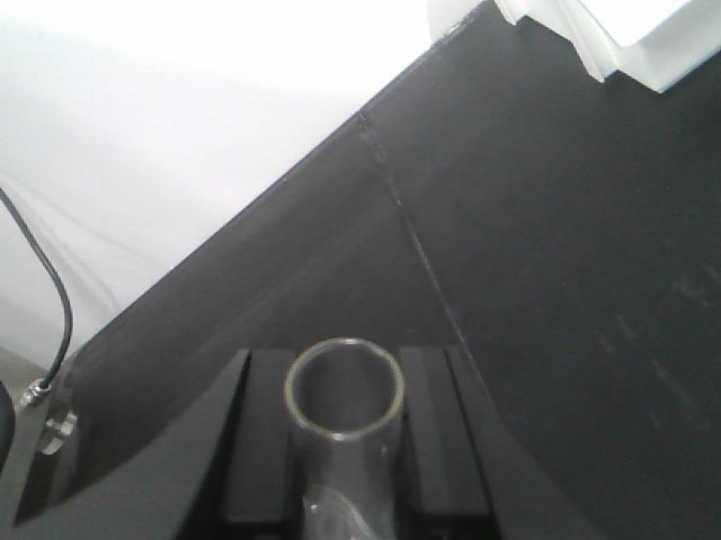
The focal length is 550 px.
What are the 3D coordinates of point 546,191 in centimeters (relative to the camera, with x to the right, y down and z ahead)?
(12.2, -3.3, 34.4)

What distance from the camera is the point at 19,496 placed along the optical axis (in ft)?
1.655

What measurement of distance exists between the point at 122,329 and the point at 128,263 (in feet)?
0.254

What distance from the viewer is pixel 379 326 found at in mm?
371

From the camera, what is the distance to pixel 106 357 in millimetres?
627

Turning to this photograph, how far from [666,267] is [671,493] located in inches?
4.06

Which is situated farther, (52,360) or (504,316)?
(52,360)

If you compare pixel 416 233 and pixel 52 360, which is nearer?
pixel 416 233

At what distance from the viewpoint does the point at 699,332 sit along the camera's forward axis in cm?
23.5

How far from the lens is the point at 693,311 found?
0.241 m

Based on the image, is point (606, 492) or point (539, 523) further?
point (606, 492)

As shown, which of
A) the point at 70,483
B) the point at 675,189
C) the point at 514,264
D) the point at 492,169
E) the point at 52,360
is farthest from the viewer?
the point at 52,360

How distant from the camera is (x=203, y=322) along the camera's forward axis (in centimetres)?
53.6

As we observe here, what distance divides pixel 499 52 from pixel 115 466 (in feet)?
1.594

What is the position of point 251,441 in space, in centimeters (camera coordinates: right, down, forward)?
(-1.5, 3.0, 8.5)

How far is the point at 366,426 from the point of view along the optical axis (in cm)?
8.9

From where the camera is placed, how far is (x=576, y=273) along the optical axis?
293 mm

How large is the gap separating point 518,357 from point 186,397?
0.306 m

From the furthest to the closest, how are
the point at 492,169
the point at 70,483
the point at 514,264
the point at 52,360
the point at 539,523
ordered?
1. the point at 52,360
2. the point at 70,483
3. the point at 492,169
4. the point at 514,264
5. the point at 539,523

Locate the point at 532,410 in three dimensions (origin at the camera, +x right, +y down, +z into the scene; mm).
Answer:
(86, 78, 263)

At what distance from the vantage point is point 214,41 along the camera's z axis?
508 mm

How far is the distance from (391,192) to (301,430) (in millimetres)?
385

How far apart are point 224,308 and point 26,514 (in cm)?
24.8
